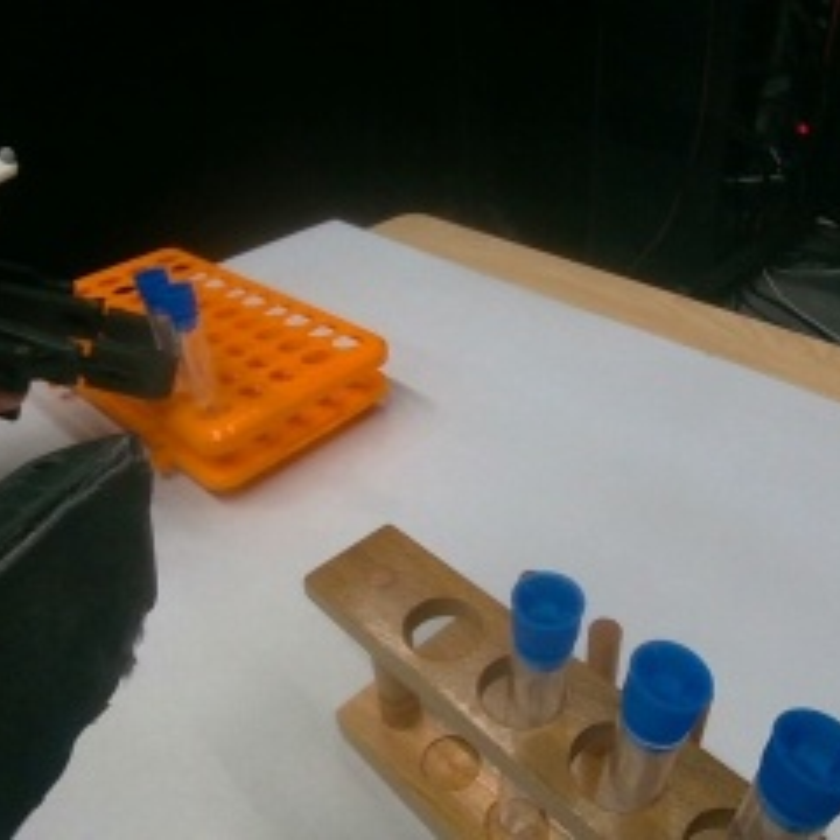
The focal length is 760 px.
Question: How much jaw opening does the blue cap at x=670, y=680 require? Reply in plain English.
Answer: The real width of the blue cap at x=670, y=680 is roughly 1.7 centimetres.

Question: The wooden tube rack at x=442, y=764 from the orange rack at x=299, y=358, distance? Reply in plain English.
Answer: In the real scene, the wooden tube rack at x=442, y=764 and the orange rack at x=299, y=358 are separated by 23.7 centimetres, point to point.

